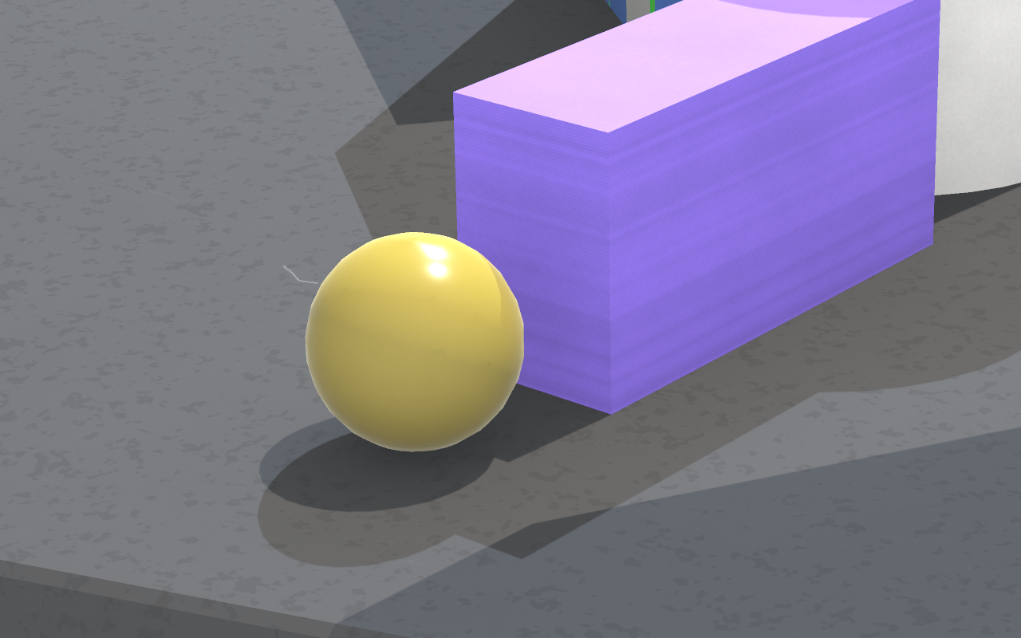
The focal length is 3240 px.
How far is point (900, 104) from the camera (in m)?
0.658
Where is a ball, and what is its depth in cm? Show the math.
Pixel: (415, 341)
Opposite edges: (305, 341), (523, 341)
Apparent size = 523 - 305 = 218 px
Physical size ≈ 3.9 cm
Distance from the camera = focal length × physical size / apparent size = 3240 × 3.9 / 218 = 58.0 cm
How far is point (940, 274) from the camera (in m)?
0.665
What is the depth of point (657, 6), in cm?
78.9
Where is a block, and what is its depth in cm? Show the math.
Pixel: (697, 180)
Opposite edges: (655, 11), (780, 324)
Apparent size = √((780 - 655)² + (324 - 11)²) = 337 px
Physical size ≈ 6.7 cm
Distance from the camera = focal length × physical size / apparent size = 3240 × 6.7 / 337 = 64.4 cm
